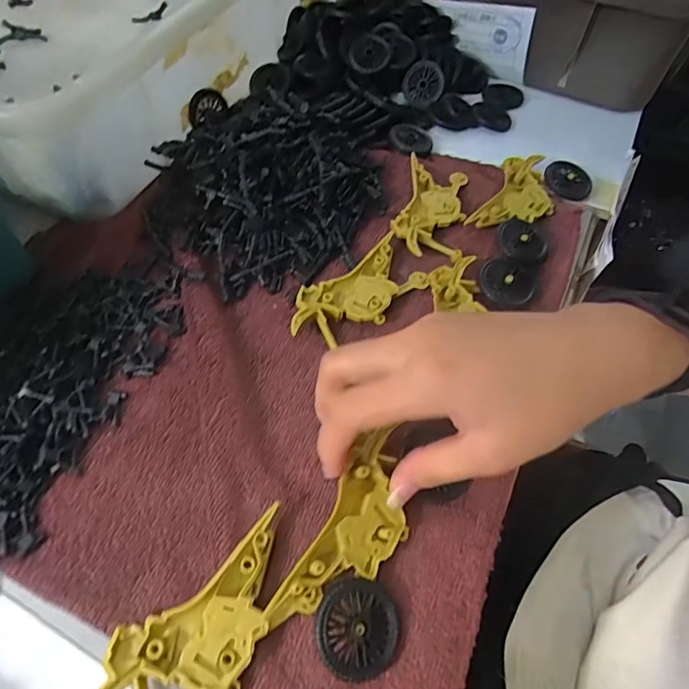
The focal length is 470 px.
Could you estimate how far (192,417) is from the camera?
268mm

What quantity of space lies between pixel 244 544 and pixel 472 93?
44.2 cm

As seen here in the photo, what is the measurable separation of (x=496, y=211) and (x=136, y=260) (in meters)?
0.260

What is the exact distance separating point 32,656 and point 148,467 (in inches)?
3.57

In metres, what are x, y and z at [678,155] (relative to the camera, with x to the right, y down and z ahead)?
(0.751, -0.425, 1.060)

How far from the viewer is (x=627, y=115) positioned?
443 mm

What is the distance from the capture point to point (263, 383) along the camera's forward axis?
282mm

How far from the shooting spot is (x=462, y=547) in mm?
232

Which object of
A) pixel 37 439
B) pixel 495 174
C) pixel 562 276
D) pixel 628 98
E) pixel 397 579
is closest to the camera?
pixel 397 579

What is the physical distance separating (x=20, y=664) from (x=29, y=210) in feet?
0.947

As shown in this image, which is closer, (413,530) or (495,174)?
(413,530)

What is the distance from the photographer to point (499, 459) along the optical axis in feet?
0.635

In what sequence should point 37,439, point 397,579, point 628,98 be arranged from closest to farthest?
point 397,579, point 37,439, point 628,98

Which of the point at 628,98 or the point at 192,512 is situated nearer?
the point at 192,512

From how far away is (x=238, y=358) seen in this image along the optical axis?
286 millimetres

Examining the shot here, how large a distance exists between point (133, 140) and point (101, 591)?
0.952 ft

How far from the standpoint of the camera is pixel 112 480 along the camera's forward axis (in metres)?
0.248

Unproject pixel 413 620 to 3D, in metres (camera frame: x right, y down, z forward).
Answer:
(0.031, 0.125, 0.214)

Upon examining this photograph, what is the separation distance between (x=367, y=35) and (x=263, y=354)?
326mm

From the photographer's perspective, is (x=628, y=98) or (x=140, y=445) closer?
(x=140, y=445)

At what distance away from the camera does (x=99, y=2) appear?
53.5 cm

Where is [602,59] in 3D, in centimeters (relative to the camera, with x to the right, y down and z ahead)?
(22.1, -24.4, 40.3)

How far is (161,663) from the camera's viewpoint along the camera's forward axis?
200mm
